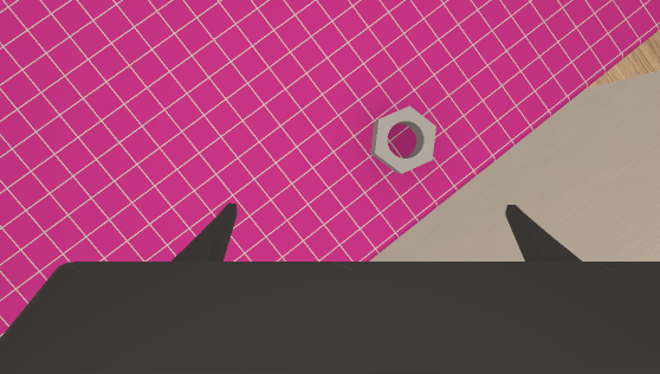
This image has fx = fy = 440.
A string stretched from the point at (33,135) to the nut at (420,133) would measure 8 in.
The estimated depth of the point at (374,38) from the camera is 10 in.
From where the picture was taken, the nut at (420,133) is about 9 in away.
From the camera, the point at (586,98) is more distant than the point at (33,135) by 30 in.
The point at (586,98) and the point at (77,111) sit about 42 in from each other.
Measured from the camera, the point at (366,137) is 10 in away.
